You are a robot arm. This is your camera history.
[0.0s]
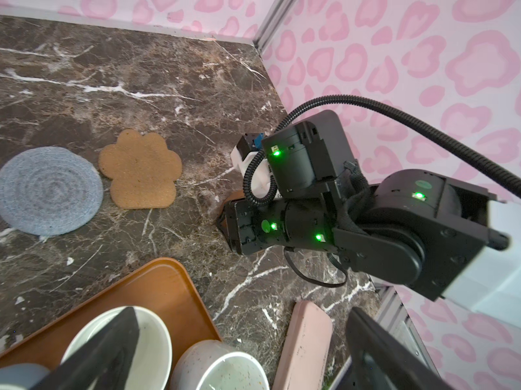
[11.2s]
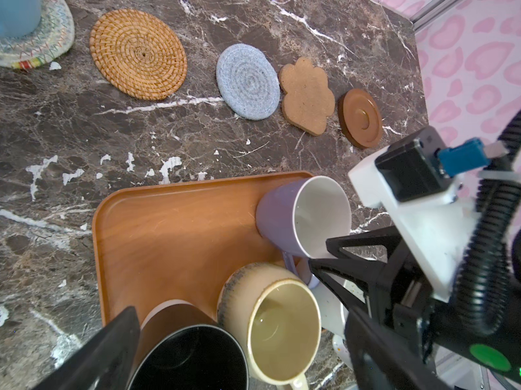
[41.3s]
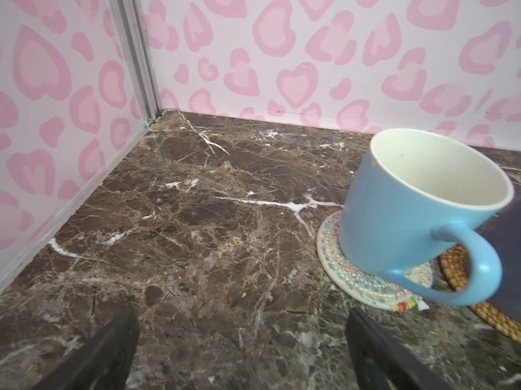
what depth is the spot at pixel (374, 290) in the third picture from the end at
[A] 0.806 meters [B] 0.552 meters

B

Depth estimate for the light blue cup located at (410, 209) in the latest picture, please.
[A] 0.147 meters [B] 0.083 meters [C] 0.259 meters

A

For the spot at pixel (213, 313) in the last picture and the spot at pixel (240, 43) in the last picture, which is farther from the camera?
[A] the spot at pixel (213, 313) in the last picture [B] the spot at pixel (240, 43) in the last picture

B

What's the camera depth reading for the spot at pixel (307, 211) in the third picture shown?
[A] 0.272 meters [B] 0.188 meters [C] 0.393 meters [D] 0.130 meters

A

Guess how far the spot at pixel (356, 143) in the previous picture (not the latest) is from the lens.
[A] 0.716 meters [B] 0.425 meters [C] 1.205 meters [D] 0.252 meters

B

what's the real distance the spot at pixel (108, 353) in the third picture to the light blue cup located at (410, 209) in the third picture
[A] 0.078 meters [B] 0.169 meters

B

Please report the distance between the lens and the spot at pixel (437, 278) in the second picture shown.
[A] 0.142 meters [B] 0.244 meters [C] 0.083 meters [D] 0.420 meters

A

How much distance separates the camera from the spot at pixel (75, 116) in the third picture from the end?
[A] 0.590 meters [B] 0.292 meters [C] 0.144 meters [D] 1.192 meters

B

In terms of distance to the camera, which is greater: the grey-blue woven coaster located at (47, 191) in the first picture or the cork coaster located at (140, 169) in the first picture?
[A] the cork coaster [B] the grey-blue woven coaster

A

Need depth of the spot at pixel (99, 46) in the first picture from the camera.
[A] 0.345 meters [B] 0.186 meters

A

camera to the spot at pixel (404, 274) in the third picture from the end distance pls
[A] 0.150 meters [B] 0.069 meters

A

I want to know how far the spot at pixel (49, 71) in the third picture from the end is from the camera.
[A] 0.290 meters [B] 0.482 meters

A

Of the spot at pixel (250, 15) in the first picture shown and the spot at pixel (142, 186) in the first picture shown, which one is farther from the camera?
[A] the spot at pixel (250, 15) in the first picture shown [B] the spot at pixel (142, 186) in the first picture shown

A

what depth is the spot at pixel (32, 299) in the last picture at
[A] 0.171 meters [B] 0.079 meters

A

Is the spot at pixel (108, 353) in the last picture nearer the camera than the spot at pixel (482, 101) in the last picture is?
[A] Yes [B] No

A

